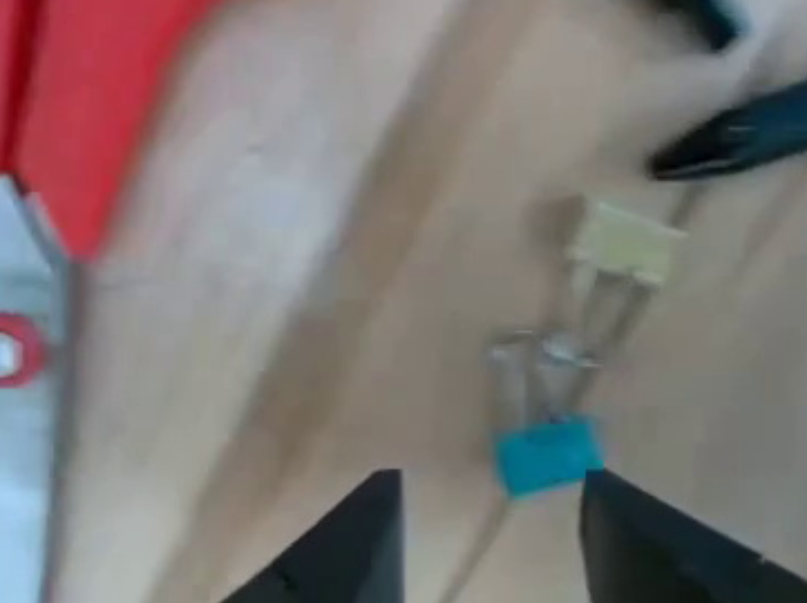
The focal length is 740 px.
Query: Give the fingertip-relative position of the small blue binder clip at pixel <544, 456>, gripper frame. Answer in centimeters. Just the number. Positive means right and up and forward.
Result: [0.6, 0.4, 0.9]
Query: Give the fingertip-relative position of the red-handled scissors at pixel <10, 244>, gripper frame. Answer in centimeters. Just the number. Use signs: + is right and up and forward.
Result: [-7.1, 3.8, 0.7]
Query: Give the fingertip-relative position of the beige clip at pixel <624, 242>, gripper frame. Answer in centimeters. Just the number. Use signs: + is right and up and forward.
Result: [1.8, 3.6, 1.8]
